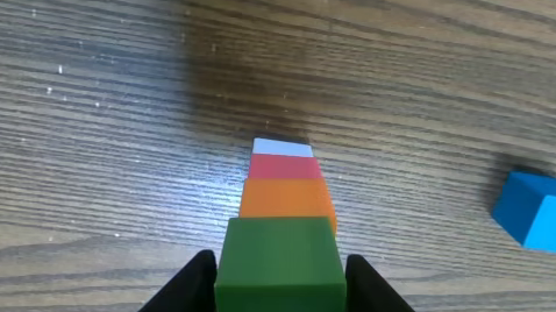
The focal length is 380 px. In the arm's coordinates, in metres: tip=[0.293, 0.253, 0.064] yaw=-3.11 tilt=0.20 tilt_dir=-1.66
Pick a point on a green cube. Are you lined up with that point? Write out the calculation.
Green cube: at (279, 260)
Going straight down, the gripper lands at: (278, 273)
Offset right in the picture ≈ -0.001 m
Offset up in the picture ≈ 0.013 m
Picture right, in the arm's axes = (cos(yaw), sin(yaw)) = (cos(-3.11), sin(-3.11)) = (-1.000, -0.032)
Picture up, in the arm's axes = (-sin(yaw), cos(yaw)) = (0.032, -1.000)
Move = offset right * picture right + offset up * picture up = -0.001 * (-1.000, -0.032) + 0.013 * (0.032, -1.000) = (0.001, -0.013) m
Goal = tip + move = (0.293, 0.253) + (0.001, -0.013) = (0.294, 0.240) m
Distance to move = sqrt(0.001^2 + (-0.013)^2) = 0.013 m
Lined up (within 0.02 m)? 0.013 < 0.02, so yes
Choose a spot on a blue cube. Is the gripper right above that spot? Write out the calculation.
Blue cube: at (546, 213)
Going straight down, the gripper lands at: (278, 273)
Offset right in the picture ≈ 0.114 m
Offset up in the picture ≈ -0.009 m (measured in the arm's xy plane; from this camera angle, the point appears above the landing spot)
Picture right, in the arm's axes = (cos(yaw), sin(yaw)) = (cos(-3.11), sin(-3.11)) = (-1.000, -0.032)
Picture up, in the arm's axes = (-sin(yaw), cos(yaw)) = (0.032, -1.000)
Move = offset right * picture right + offset up * picture up = 0.114 * (-1.000, -0.032) + (-0.009) * (0.032, -1.000) = (-0.114, 0.005) m
Goal = tip + move = (0.293, 0.253) + (-0.114, 0.005) = (0.179, 0.258) m
Distance to move = sqrt((-0.114)^2 + 0.005^2) = 0.114 m
Lined up (within 0.02 m)? 0.114 >= 0.02, so no
